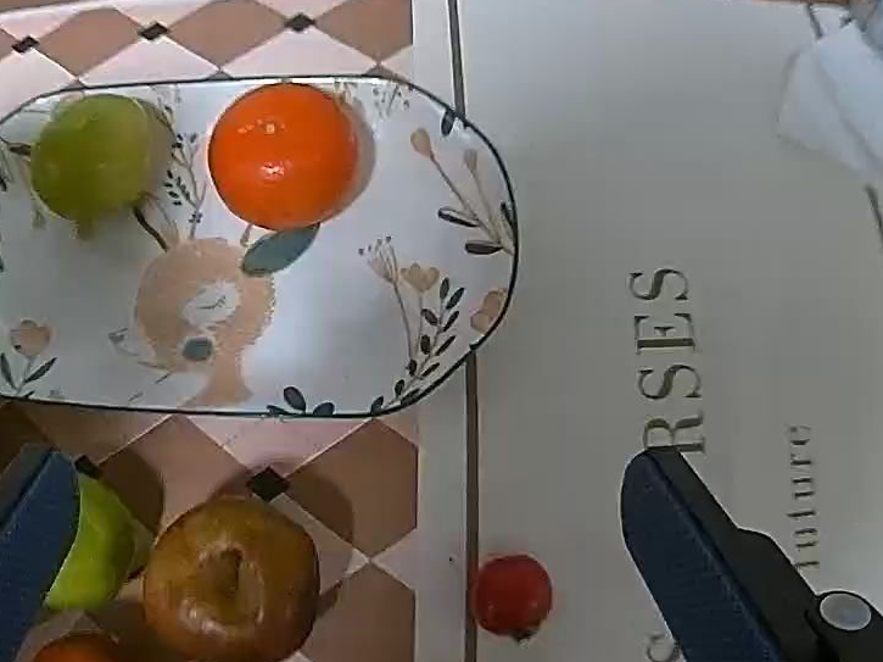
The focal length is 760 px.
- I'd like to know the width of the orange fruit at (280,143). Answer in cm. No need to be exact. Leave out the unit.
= 6
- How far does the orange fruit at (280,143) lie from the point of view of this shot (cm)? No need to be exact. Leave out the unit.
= 30
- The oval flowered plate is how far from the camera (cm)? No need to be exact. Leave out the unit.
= 32
